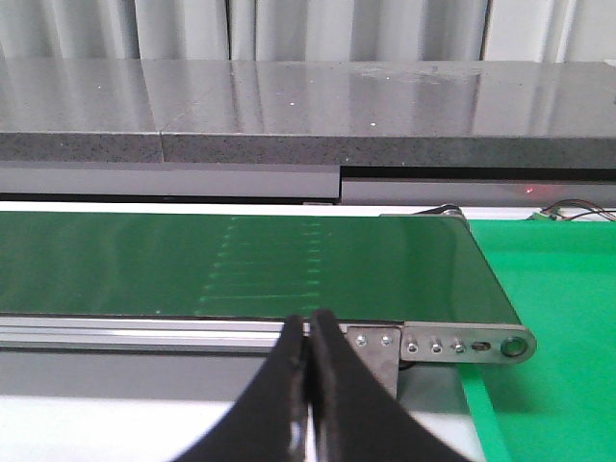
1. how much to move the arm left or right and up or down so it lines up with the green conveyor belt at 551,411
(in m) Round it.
Right 0.16 metres / down 0.16 metres
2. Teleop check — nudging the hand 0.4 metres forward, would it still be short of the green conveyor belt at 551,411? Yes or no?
No
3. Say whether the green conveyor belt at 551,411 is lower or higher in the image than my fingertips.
Lower
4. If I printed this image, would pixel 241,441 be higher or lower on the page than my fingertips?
Lower
